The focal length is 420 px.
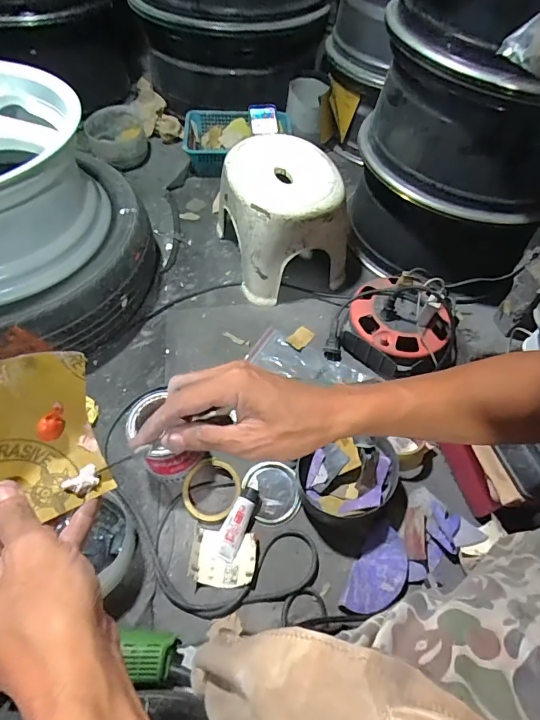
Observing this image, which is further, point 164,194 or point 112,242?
point 164,194

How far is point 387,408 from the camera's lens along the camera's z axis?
1.100 feet

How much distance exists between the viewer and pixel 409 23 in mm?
671

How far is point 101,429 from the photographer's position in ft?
2.53

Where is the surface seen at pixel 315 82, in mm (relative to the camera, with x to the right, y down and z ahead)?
(137, -836, 1218)

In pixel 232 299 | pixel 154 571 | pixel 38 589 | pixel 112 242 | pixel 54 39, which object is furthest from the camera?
pixel 54 39

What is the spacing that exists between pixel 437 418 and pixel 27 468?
0.30 meters

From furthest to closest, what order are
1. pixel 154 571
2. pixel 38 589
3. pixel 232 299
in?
pixel 232 299, pixel 154 571, pixel 38 589

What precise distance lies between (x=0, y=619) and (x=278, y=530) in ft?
1.72

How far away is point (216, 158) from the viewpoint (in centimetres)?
113.0

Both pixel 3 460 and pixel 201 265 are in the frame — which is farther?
pixel 201 265

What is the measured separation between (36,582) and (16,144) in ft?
2.27

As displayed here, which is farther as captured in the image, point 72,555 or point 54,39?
point 54,39

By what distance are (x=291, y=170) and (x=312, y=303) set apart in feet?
0.94

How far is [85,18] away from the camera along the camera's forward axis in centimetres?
116.3

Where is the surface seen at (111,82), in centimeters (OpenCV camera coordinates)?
(-51.2, -90.1, 134.0)

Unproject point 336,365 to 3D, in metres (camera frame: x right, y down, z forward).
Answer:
(0.139, 0.010, 0.863)

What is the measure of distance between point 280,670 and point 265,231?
69.7cm

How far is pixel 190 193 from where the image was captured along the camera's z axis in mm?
1144

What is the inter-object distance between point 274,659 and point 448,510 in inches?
21.69

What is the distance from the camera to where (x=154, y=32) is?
3.847 feet

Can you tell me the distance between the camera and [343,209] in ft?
2.71

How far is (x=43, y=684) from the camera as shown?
0.19 meters
